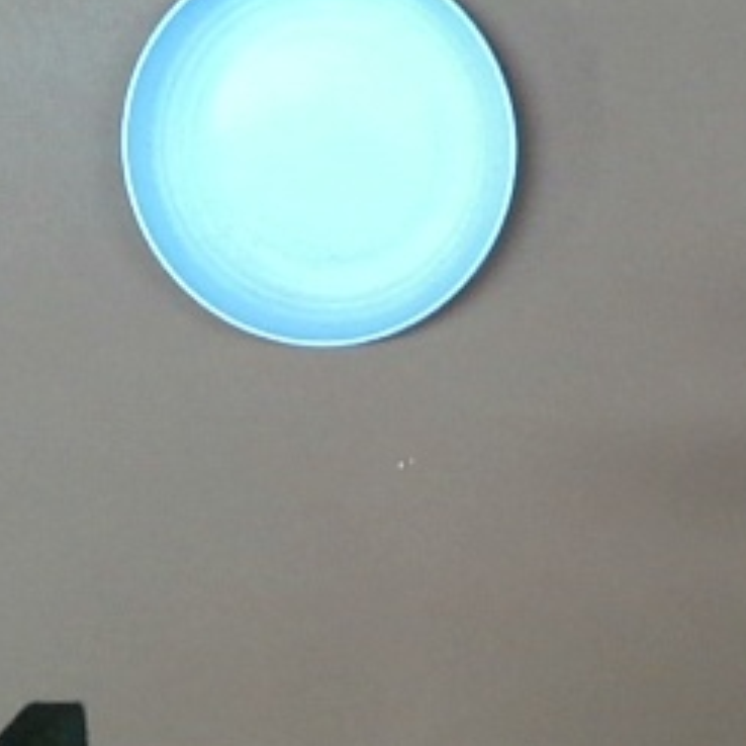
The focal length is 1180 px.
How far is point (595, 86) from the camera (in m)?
0.601
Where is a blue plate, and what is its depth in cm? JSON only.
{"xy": [322, 144], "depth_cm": 60.5}
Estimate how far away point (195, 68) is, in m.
0.597
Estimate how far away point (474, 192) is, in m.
0.599
